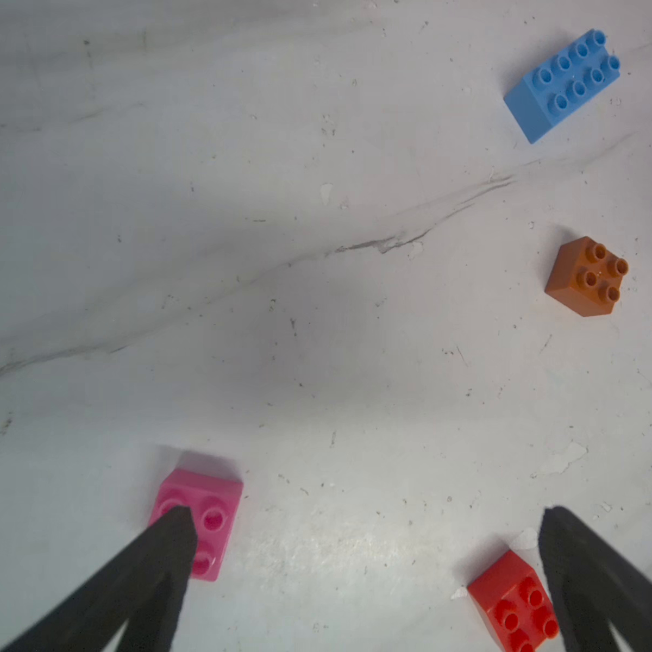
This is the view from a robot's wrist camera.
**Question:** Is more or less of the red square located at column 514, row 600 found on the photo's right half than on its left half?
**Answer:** more

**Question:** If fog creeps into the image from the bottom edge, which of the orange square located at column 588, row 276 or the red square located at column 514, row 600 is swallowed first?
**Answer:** the red square

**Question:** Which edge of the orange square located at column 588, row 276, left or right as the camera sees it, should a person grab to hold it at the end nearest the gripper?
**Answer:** left

